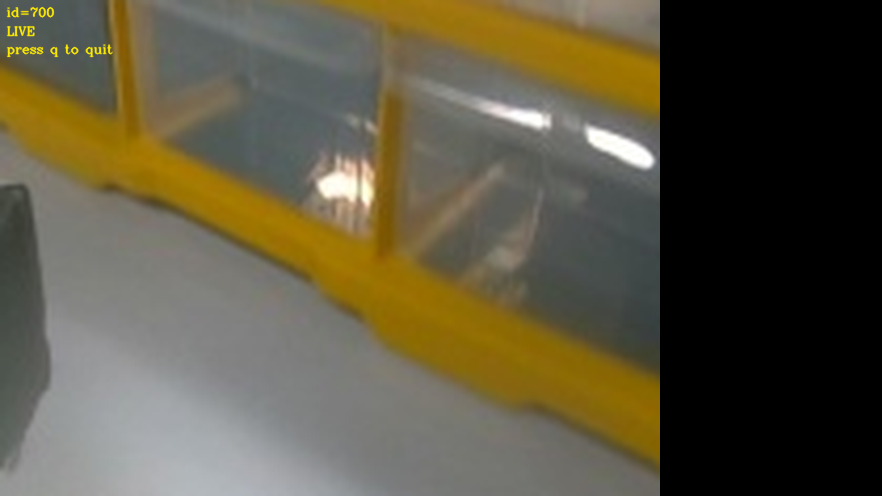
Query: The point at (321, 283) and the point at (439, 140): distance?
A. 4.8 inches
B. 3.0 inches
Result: B
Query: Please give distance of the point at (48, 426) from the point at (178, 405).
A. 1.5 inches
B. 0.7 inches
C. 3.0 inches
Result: A
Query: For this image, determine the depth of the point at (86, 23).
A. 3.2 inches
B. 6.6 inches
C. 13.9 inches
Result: C
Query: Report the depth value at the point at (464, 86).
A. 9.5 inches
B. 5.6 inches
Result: A
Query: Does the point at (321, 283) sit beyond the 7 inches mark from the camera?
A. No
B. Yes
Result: B
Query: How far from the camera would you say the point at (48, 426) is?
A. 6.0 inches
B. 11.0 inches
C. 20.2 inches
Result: B
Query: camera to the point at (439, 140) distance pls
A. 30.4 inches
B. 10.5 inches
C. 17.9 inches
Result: B
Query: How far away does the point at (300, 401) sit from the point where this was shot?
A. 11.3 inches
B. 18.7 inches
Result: A
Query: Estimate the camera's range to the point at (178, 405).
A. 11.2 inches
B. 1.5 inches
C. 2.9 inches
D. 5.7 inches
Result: A
